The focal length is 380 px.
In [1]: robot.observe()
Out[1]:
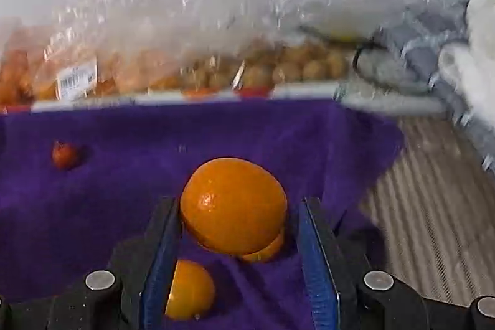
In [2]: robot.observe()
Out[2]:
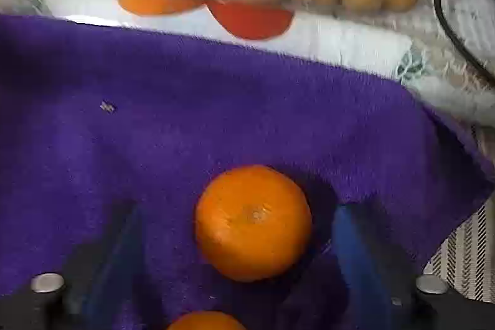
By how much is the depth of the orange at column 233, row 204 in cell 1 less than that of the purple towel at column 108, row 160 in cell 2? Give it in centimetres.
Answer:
5 cm
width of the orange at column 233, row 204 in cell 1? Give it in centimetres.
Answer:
3 cm
